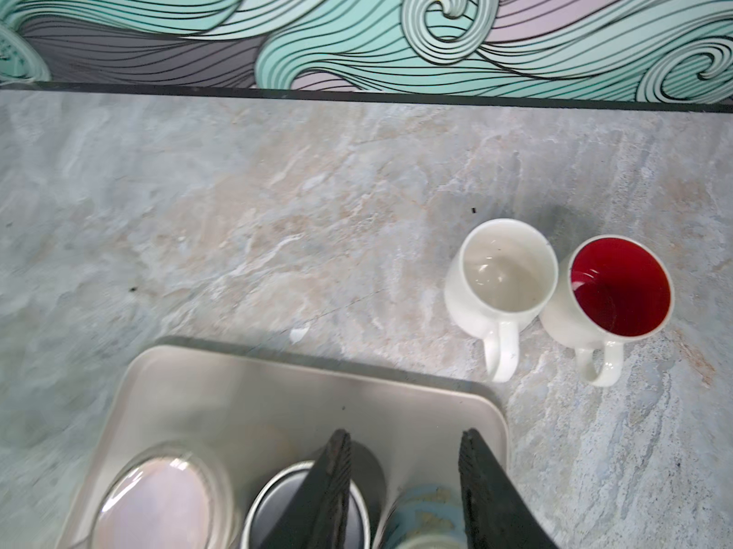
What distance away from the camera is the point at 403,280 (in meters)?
0.349

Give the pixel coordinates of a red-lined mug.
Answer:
(618, 285)

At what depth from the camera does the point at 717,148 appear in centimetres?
35.2

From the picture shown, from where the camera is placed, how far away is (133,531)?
0.646ft

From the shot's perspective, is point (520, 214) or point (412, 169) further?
point (412, 169)

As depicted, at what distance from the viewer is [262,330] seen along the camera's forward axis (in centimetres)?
35.0

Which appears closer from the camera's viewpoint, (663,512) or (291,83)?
(663,512)

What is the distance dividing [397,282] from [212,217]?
0.244 metres

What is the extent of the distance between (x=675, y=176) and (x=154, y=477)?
58.1 cm

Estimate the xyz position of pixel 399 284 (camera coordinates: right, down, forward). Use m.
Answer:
(0.040, 0.011, 0.348)

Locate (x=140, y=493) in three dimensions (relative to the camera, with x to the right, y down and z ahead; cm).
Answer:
(-13.4, 12.3, 20.2)

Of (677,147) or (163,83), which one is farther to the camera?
(163,83)

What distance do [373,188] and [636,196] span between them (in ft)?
1.061

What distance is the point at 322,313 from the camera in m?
0.348

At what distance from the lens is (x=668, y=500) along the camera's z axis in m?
0.248

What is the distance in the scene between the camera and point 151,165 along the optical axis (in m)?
0.443

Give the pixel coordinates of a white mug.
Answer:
(504, 275)

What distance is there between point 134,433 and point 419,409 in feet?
0.900

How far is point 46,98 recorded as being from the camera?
511mm
